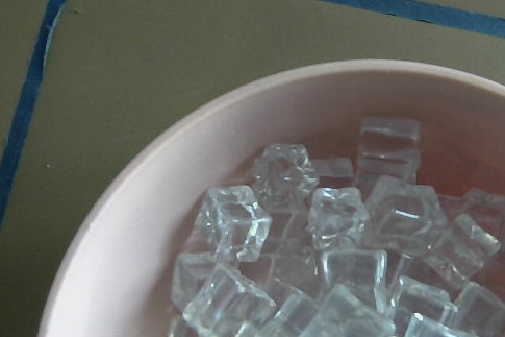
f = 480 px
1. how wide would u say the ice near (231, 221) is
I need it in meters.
About 0.031 meters, judging by the image.
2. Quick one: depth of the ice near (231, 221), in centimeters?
About 18.6 centimeters from the camera.
